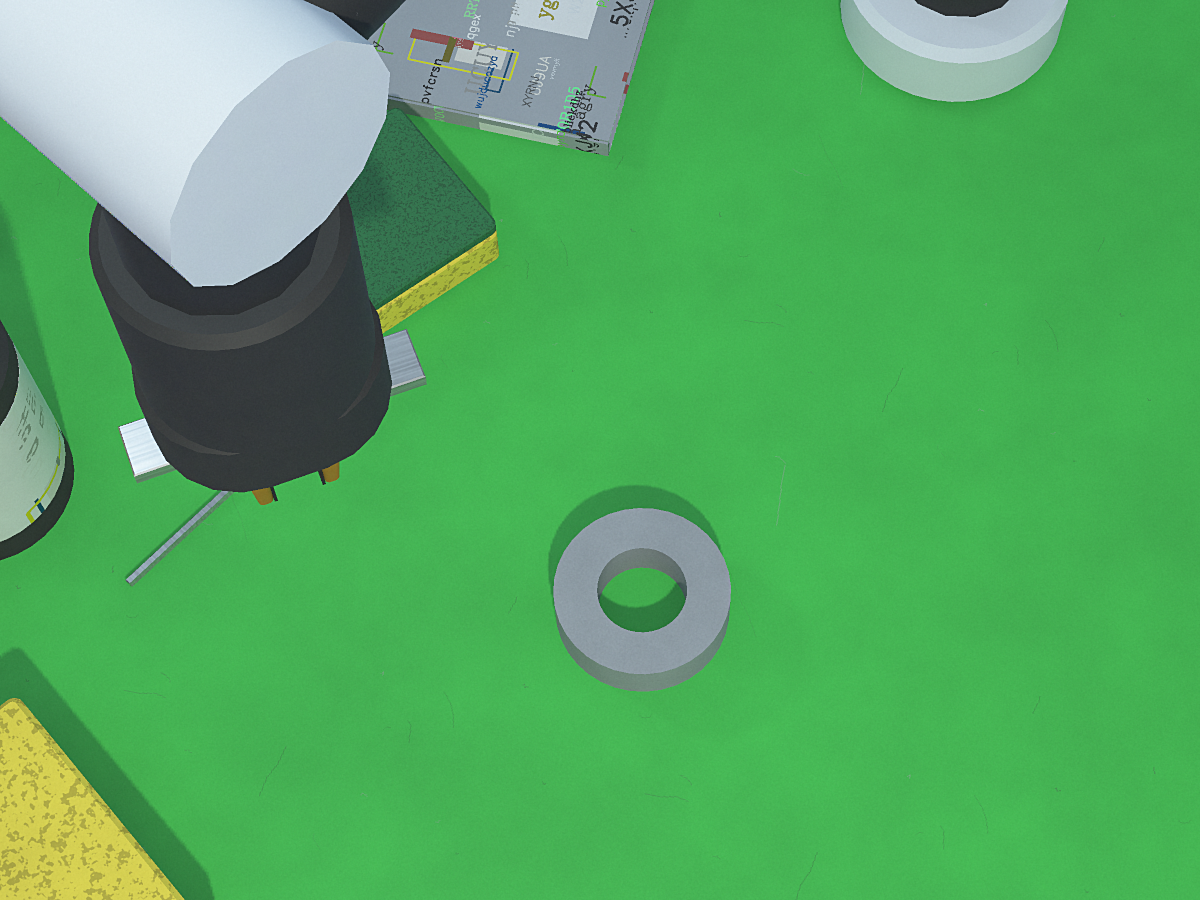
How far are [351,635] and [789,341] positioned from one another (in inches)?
7.88

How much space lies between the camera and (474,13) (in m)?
0.94

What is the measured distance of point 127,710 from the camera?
834 millimetres

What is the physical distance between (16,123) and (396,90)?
40.7 centimetres

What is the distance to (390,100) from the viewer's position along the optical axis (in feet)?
3.05

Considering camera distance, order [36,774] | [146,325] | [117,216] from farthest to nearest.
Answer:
1. [36,774]
2. [146,325]
3. [117,216]

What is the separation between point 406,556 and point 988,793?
0.740ft

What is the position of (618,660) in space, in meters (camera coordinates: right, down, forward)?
(0.006, 0.074, 0.818)

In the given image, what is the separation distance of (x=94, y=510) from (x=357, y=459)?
99mm

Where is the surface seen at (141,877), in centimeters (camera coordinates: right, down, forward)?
(-15.1, 14.1, 77.0)

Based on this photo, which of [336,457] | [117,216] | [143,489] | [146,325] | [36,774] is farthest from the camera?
[143,489]

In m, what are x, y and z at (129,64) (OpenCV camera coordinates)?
(-0.101, -0.083, 0.503)

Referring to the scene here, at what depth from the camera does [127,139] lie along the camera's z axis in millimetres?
505

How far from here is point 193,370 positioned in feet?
1.98

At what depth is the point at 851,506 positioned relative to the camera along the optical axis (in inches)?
33.88

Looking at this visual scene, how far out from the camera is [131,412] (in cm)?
88.3

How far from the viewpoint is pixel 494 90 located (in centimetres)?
92.8

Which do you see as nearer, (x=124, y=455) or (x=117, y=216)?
(x=117, y=216)

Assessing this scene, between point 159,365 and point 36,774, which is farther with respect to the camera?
point 36,774

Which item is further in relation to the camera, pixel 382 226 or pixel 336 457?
pixel 382 226

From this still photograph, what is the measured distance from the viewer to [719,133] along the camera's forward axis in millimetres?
928

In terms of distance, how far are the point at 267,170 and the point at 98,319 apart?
0.40 metres

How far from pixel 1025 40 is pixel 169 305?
0.43 m
